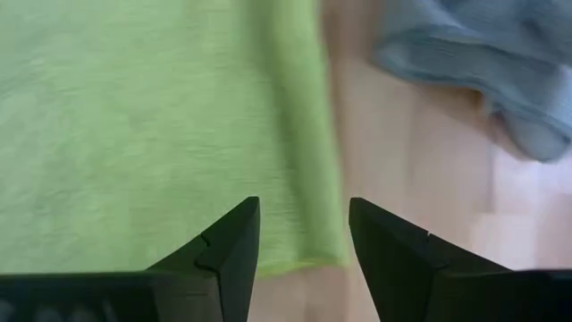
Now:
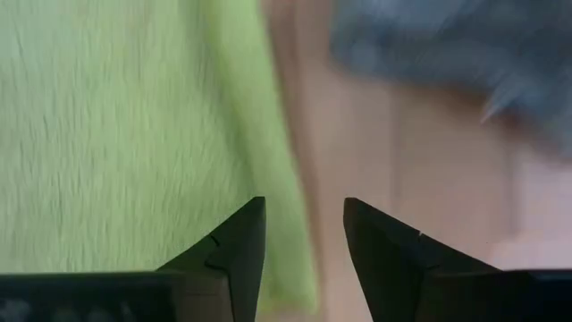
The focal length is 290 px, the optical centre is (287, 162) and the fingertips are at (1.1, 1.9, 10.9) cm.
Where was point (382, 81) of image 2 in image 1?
[407, 82]
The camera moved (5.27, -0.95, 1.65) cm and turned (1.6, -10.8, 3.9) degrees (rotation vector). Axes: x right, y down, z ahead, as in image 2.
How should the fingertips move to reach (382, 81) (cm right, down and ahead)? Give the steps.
Same point in image 1: (407, 82)
Lens distortion: small
Corrected for the turn = (407, 82) rotated by (-1.6, 10.8, -3.9) degrees = (470, 72)
Disparity in x = 470 - 382 = 88 px
Pixels from centre = 470 - 287 = 183 px
Depth = (focal length * move right - pixels from centre * move ahead) / disparity = (290 * 5.27 - 183 * 1.65) / 88 = (1528.3 - 301.95) / 88 = 1226.35 / 88 = 13.9 cm
Right of the camera = (x - centre x) * depth / focal length = (382 - 287) * 13.9 / 290 = 4.6 cm
Down from the camera = (y - centre y) * depth / focal length = (81 - 162) * 13.9 / 290 = -3.9 cm
Offset = (right, down, depth) - fingertips = (4.6, -3.9, 13.9) - (1.1, 1.9, 10.9) = (3.5, -5.8, 3.0) cm
Would closing now pinch that exact spot? no
